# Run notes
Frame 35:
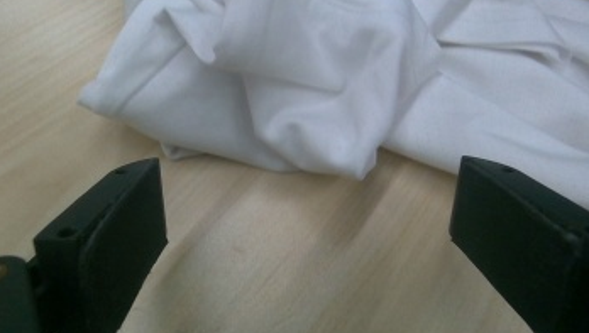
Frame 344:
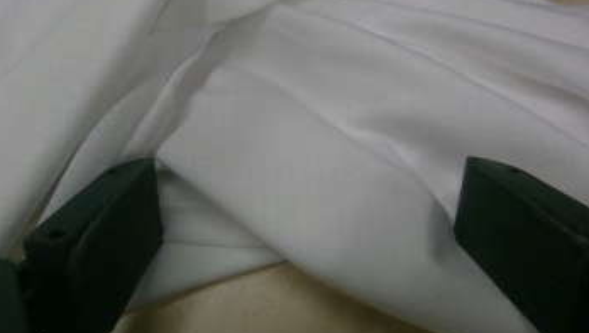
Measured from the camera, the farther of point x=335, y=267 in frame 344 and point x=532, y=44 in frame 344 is point x=532, y=44 in frame 344.
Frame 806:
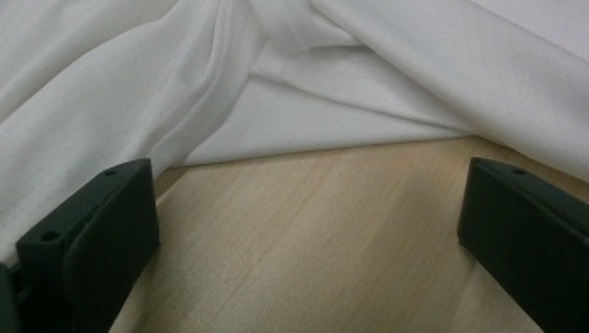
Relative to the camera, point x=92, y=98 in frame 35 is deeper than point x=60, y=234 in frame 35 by 5.5 cm.
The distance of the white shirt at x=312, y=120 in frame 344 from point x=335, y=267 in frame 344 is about 3.9 cm.
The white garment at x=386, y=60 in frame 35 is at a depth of 11.9 cm.
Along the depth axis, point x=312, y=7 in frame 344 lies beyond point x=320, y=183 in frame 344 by 3.7 cm.
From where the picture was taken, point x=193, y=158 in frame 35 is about 13.2 cm away.
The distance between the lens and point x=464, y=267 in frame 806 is 10.1 cm.
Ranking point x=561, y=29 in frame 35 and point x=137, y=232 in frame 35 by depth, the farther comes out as point x=561, y=29 in frame 35.
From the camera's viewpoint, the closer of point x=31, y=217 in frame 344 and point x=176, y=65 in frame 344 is point x=31, y=217 in frame 344.
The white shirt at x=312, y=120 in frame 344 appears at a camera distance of 9.9 cm.
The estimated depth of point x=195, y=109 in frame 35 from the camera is 12.1 cm.
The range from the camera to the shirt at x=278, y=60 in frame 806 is 11.8 cm.
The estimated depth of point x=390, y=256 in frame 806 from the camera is 10.0 cm.
